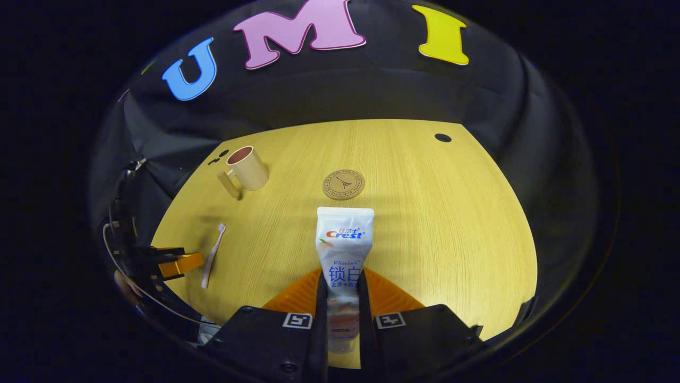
For the log: distance between the spot at pixel [212, 194] and the white soft-plastic toothpaste tube located at [344, 250]? I need it in cm. Answer in a sentence. A straight line from the spot at pixel [212, 194] to the white soft-plastic toothpaste tube located at [344, 250] would be 51.4 cm long.
Estimate the extra distance from the camera to the spot at pixel [430, 131] compared with the spot at pixel [270, 238]. I need it in cm. Answer in a sentence. How much farther the spot at pixel [430, 131] is than the spot at pixel [270, 238] from the camera: 18.9 cm.
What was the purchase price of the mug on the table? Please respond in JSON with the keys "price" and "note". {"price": null, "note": "The purchase price cannot be determined from the photo."}
Guess how far the spot at pixel [240, 273] is from the lens. I need it in cm. Answer in a sentence. In this image, the depth of the spot at pixel [240, 273] is roughly 25.5 cm.
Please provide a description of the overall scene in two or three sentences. A wide-angle view shows a light wooden table set against a black background, with colourful letters mounted above it. A mug, a toothbrush and a round brown coaster rest on the table. In the foreground, a gripper with orange and black fingers holds a white tube.
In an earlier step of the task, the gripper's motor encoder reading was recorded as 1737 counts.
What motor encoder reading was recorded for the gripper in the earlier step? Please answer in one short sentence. The recorded motor encoder reading was 1737 counts.
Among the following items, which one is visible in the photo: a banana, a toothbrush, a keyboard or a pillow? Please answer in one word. Toothbrush
